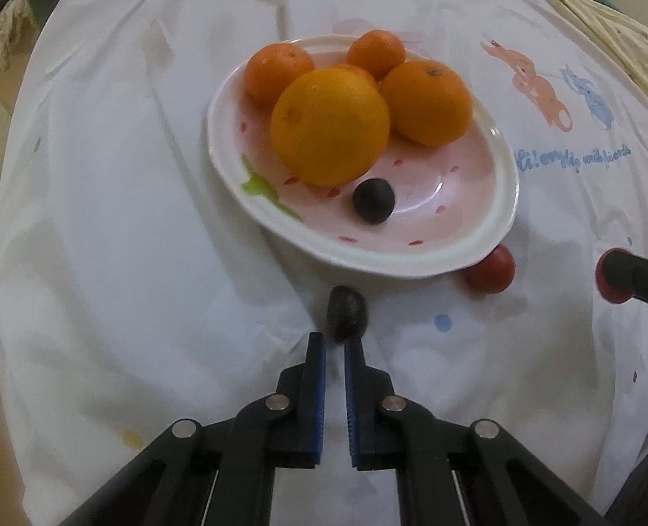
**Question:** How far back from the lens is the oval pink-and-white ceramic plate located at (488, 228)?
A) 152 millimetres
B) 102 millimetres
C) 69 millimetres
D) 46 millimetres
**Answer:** A

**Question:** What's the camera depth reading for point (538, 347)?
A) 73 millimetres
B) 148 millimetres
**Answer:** B

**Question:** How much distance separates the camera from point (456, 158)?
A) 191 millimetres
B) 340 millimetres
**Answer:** A

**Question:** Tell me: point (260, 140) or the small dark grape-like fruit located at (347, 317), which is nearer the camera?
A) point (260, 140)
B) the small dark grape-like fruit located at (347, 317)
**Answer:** B

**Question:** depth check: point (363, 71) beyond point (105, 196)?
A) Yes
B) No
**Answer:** A

